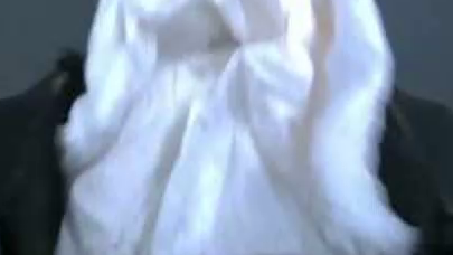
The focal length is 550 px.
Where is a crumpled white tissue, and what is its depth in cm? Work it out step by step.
Pixel: (238, 76)
Edge pixels: (85, 82), (393, 80)
Size in the image = sqrt((393 - 85)^2 + (82 - 80)^2) = 308 px
Actual size: about 6.2 cm
Depth = focal length * actual size / size in the image = 550 * 6.2 / 308 = 11.1 cm
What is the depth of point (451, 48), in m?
0.147
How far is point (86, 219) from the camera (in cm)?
11.0
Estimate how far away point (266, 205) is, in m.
0.108
